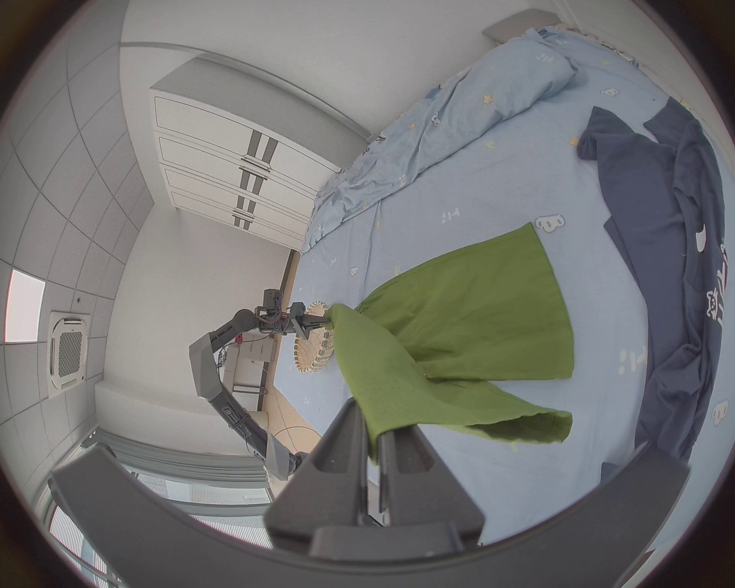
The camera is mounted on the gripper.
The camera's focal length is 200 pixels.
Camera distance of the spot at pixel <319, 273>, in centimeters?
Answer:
103.4 cm or so.
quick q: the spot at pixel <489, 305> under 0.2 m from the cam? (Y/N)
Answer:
N
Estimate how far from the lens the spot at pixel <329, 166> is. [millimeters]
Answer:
The depth is 1229 mm.
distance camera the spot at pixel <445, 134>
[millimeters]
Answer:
It's 465 mm away.
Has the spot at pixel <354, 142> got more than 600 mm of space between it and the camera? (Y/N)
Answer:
Y
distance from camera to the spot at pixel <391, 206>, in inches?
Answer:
I'd estimate 26.2 in.
